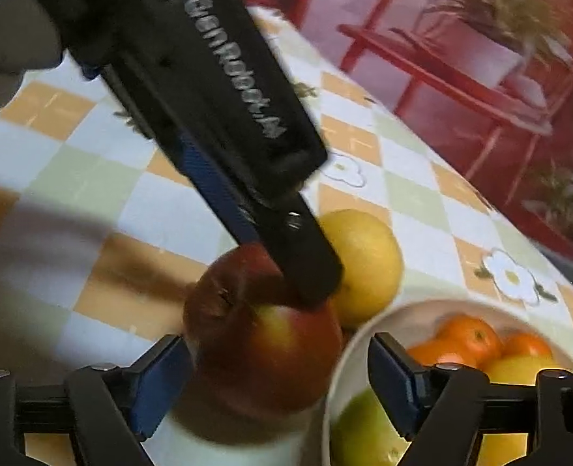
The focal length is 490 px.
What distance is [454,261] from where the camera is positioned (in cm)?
33.0

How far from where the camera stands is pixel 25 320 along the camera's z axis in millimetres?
184

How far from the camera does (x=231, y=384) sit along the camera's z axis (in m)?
0.17

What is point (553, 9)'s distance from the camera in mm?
700

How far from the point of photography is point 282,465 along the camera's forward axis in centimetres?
18.1

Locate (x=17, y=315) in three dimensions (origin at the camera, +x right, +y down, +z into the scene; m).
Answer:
(-0.115, 0.035, 0.184)

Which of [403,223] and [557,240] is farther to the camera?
[557,240]

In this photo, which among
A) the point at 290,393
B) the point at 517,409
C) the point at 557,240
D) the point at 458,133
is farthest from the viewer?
the point at 557,240

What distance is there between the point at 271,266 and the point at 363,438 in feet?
0.23

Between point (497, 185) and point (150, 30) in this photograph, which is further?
point (497, 185)

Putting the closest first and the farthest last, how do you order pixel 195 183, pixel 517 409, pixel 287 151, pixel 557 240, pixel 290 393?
1. pixel 517 409
2. pixel 287 151
3. pixel 290 393
4. pixel 195 183
5. pixel 557 240

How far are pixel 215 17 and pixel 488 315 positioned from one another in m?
0.23

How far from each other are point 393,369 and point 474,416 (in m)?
0.03

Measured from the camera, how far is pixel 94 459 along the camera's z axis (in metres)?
0.06

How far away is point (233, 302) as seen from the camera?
17.0 centimetres

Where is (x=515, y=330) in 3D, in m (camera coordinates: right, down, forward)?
(0.132, 0.056, 0.255)

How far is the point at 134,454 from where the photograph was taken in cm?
6.4

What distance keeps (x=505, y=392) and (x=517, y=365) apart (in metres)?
0.13

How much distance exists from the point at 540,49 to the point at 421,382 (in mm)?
867

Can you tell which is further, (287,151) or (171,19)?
(287,151)

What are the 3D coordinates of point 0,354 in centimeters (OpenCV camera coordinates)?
(-11.5, 4.9, 16.8)

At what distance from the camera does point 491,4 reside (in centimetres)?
72.1

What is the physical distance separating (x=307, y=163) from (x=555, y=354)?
22.3cm
